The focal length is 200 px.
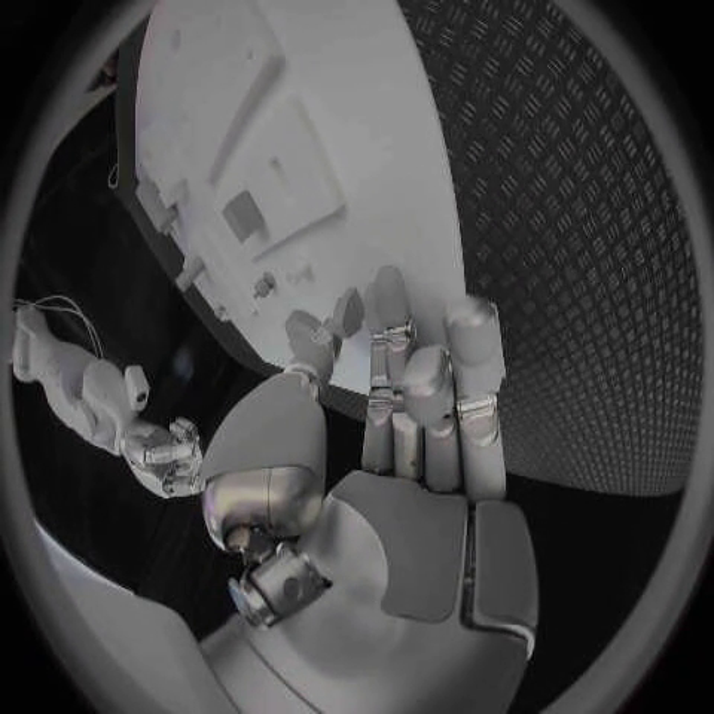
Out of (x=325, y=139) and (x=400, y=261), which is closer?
(x=325, y=139)

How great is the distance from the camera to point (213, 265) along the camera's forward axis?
0.183 m

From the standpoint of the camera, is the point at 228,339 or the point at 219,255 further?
the point at 228,339

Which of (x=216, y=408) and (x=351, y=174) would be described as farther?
(x=216, y=408)

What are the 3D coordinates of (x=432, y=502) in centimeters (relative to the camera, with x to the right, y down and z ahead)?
(2.9, 4.6, 6.8)

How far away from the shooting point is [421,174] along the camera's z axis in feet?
0.219

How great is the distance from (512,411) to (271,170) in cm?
21.4

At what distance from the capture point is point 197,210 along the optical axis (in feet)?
0.478

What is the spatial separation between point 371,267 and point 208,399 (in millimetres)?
1464

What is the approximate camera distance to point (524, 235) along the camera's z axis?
62mm

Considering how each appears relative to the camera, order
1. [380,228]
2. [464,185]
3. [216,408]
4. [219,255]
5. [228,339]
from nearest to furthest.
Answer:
[464,185]
[380,228]
[219,255]
[228,339]
[216,408]

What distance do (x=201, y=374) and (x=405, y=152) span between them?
4.542ft

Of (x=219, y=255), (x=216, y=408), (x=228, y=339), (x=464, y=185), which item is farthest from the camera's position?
(x=216, y=408)

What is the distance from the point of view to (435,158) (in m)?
0.060

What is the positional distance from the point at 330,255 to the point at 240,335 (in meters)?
0.341

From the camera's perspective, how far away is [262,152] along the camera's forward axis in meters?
0.078

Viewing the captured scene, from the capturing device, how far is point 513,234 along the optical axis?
0.214ft

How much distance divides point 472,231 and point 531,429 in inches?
5.87

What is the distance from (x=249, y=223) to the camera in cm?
10.2

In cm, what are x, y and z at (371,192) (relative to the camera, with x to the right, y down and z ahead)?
(0.6, -6.1, 8.2)

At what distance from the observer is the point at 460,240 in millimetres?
78

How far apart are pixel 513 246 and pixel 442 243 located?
34 millimetres

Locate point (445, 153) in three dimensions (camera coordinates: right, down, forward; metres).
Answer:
(0.033, -0.063, 0.058)
